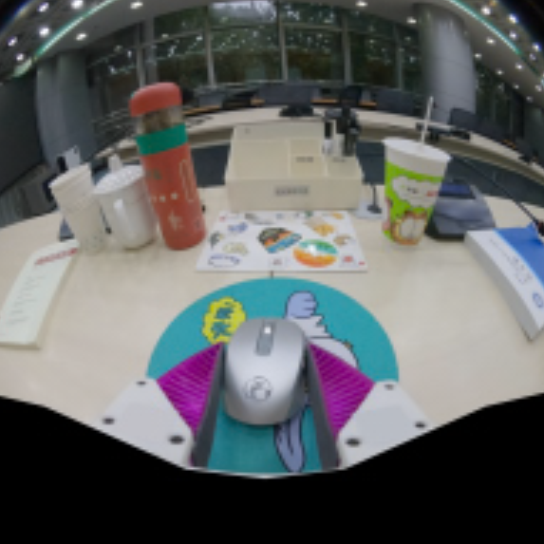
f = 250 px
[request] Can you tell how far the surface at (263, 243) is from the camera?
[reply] 33.2 cm
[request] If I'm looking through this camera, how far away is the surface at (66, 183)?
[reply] 25.3 cm
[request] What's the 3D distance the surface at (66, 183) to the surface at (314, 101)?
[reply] 326.5 cm
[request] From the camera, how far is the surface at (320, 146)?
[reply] 39.2 cm
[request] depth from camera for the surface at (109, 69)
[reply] 273.3 cm
